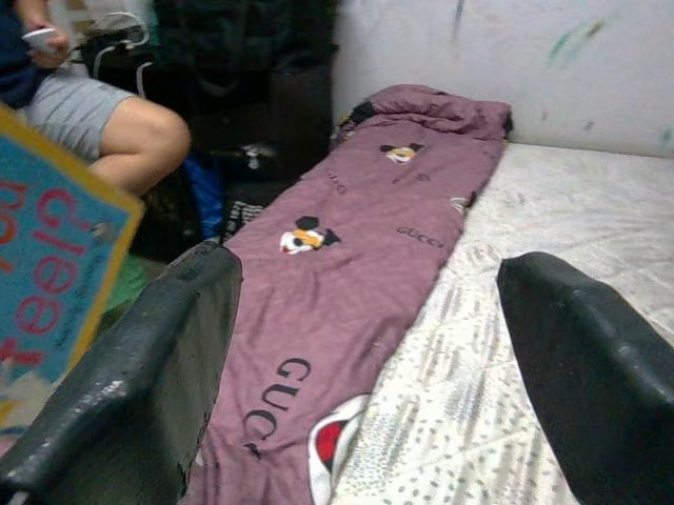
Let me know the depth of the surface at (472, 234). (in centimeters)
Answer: Depth: 86.8 centimeters.
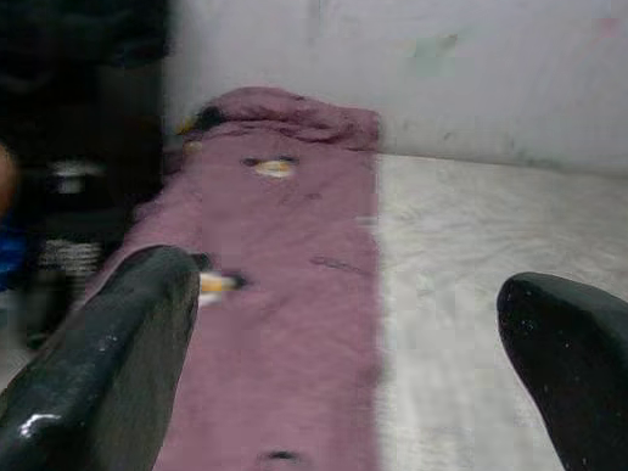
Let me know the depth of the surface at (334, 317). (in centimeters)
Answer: Depth: 69.8 centimeters.
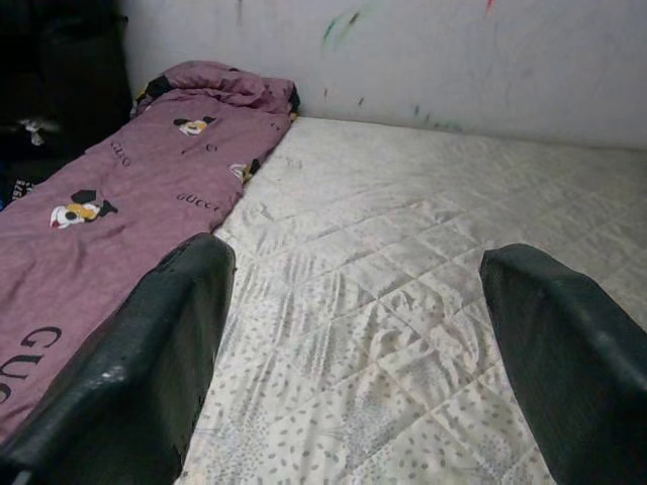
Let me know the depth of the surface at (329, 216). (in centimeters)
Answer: Depth: 86.8 centimeters.
